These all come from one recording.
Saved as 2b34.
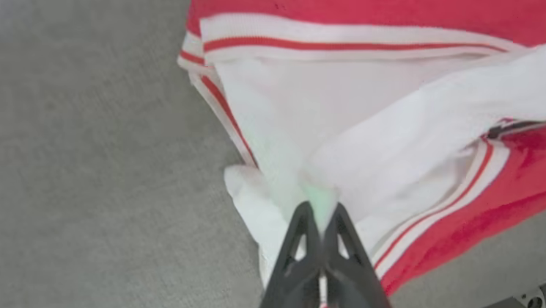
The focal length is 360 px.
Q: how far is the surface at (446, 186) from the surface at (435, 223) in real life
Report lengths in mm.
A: 26
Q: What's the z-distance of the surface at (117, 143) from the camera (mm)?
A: 212
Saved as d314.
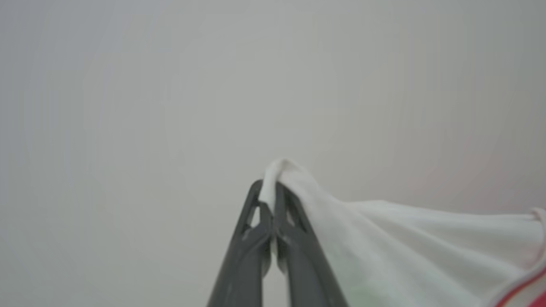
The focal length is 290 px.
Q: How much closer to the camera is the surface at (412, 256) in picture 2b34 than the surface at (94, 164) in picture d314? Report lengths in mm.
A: 164
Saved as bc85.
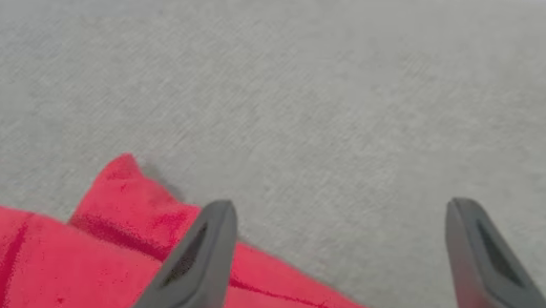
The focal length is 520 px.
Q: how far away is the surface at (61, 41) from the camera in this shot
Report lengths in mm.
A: 390
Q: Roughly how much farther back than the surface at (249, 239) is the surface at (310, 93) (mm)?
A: 54
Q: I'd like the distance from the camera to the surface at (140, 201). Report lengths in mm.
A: 273
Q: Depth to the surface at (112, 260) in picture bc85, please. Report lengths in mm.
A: 235
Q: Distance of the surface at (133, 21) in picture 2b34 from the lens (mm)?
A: 200
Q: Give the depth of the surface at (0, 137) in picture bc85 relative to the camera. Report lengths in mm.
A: 335
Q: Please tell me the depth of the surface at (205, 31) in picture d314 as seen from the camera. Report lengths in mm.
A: 377
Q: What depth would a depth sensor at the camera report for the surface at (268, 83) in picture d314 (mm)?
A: 376
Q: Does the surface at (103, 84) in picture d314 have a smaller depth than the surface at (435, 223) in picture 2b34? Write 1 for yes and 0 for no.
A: 0
